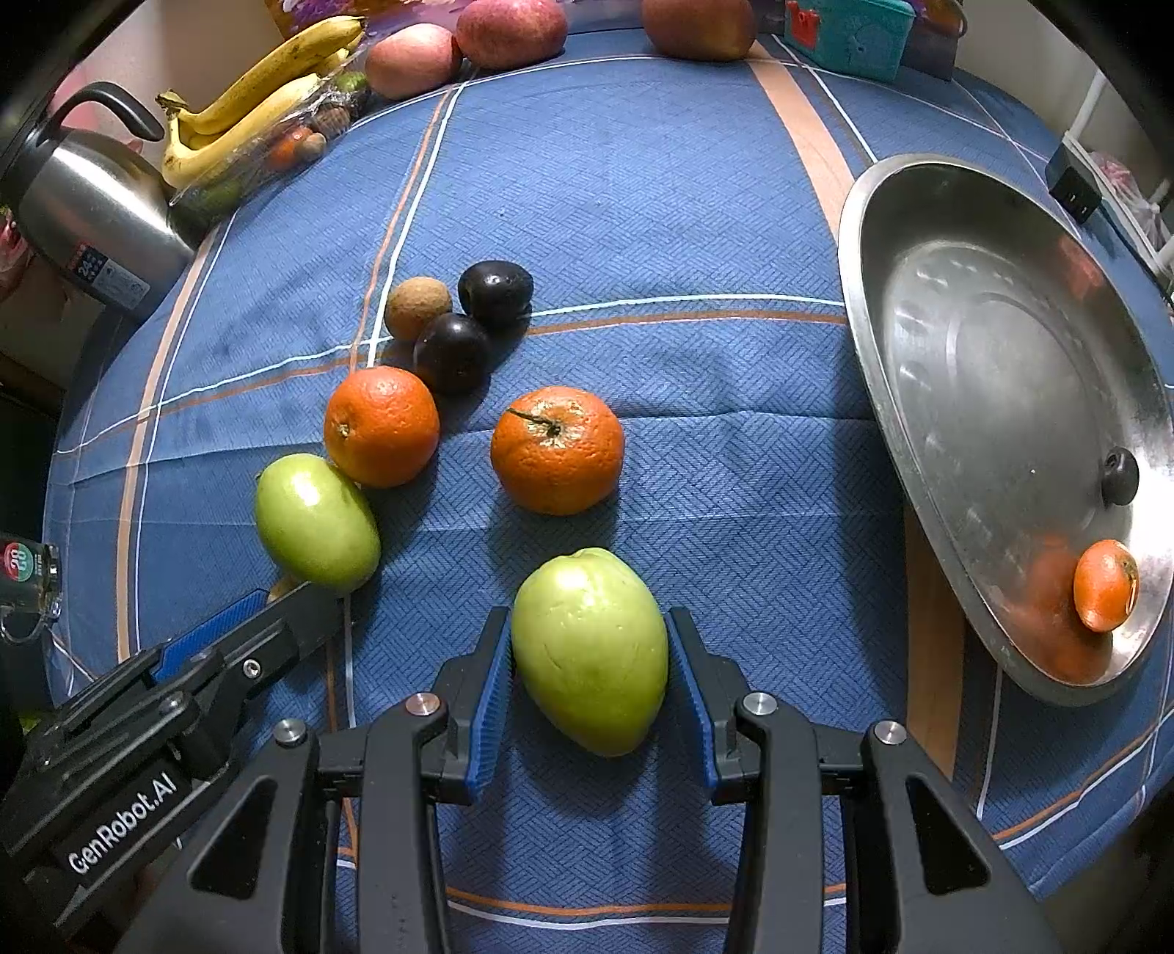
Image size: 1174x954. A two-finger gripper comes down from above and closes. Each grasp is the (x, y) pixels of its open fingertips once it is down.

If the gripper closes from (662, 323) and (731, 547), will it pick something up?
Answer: No

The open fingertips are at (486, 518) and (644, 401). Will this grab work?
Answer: Yes

